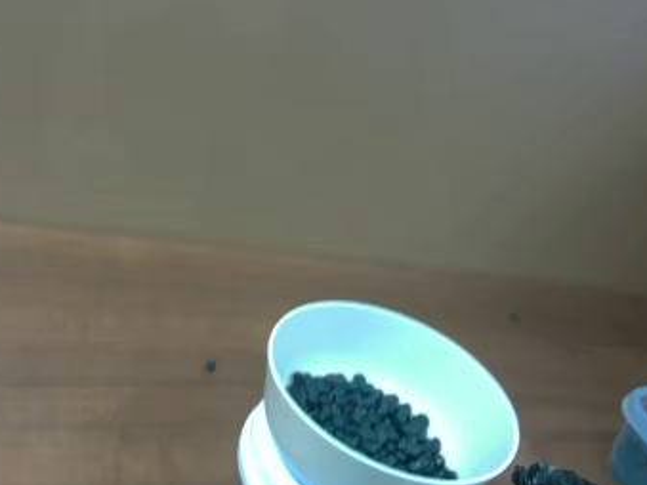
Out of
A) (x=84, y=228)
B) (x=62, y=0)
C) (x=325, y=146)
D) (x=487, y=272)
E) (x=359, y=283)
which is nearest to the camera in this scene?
(x=62, y=0)

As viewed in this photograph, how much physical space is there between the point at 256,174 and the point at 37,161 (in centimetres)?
22.3

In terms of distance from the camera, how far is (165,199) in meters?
0.646

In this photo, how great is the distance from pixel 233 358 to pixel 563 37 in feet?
1.609

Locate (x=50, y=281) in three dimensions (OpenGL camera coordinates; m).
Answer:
(-0.247, -0.035, -0.534)

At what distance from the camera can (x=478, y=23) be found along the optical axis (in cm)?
66.4

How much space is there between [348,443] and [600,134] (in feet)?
1.863

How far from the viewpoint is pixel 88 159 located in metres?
0.596

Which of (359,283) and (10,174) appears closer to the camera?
(10,174)

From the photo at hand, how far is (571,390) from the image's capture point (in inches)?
26.31

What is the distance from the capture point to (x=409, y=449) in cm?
40.9

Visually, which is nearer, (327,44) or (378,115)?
(327,44)

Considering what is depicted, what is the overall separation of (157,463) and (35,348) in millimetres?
141

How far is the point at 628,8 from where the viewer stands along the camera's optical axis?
0.712 metres

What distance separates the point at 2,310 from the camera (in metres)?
0.481

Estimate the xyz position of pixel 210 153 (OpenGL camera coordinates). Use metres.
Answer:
(-0.117, 0.091, -0.637)

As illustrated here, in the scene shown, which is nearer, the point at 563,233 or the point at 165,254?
the point at 165,254

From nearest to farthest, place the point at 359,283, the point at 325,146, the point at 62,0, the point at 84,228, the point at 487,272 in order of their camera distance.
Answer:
the point at 62,0, the point at 84,228, the point at 325,146, the point at 359,283, the point at 487,272

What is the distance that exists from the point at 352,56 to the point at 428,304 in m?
0.289

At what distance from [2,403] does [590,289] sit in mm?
801

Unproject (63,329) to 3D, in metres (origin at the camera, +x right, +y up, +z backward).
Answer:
(-0.214, -0.071, -0.487)

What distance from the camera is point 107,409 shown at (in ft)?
1.405

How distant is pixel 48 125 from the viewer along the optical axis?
567 millimetres
